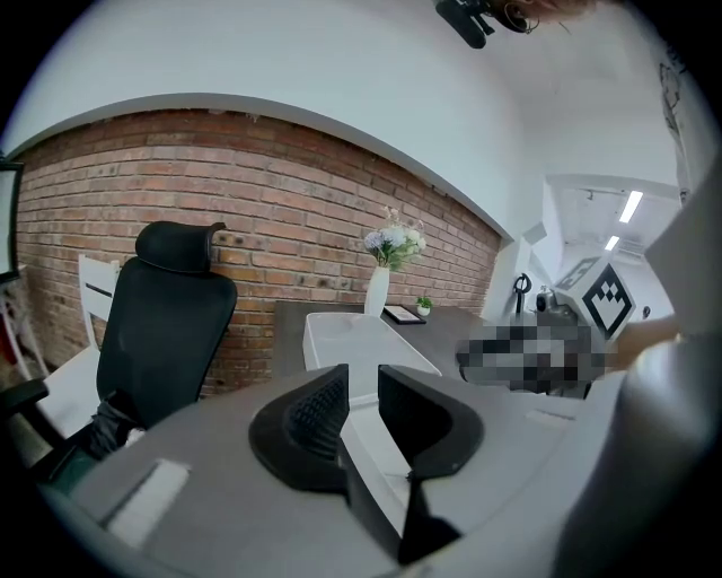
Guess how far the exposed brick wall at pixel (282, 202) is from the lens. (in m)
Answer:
0.547 metres
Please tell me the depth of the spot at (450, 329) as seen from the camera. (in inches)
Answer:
28.6 inches
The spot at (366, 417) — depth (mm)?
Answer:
222 millimetres
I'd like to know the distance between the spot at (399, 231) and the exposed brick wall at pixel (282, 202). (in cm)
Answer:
42.8 centimetres
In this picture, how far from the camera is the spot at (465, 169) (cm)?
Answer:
70.9 centimetres
